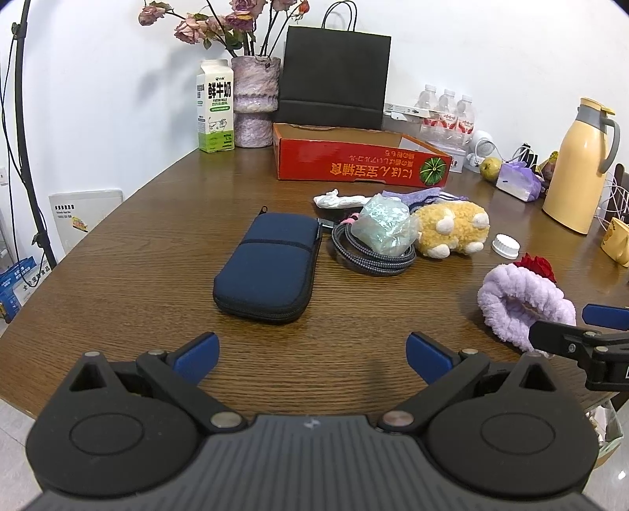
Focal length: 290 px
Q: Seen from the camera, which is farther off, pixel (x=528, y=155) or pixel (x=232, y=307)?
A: pixel (x=528, y=155)
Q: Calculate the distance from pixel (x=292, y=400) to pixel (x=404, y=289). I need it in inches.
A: 5.7
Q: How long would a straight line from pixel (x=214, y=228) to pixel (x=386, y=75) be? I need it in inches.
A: 22.3
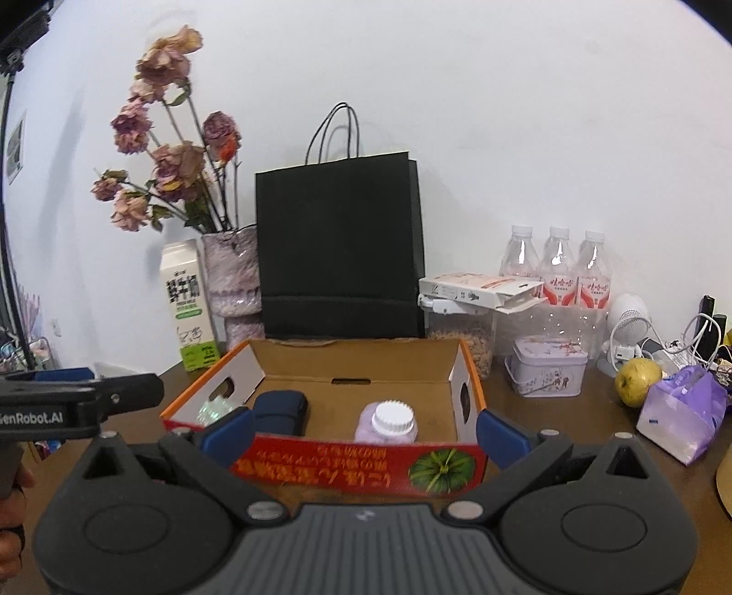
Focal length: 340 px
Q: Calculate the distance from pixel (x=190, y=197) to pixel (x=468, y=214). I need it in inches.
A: 17.3
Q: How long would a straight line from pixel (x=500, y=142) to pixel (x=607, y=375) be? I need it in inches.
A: 16.2
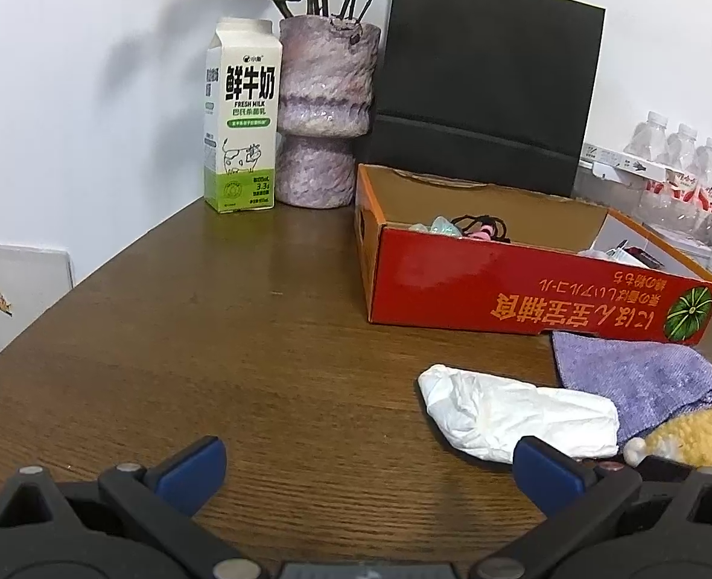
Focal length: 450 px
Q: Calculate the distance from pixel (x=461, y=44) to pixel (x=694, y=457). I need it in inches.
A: 18.8
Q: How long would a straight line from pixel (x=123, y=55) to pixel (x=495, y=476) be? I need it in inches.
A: 30.0
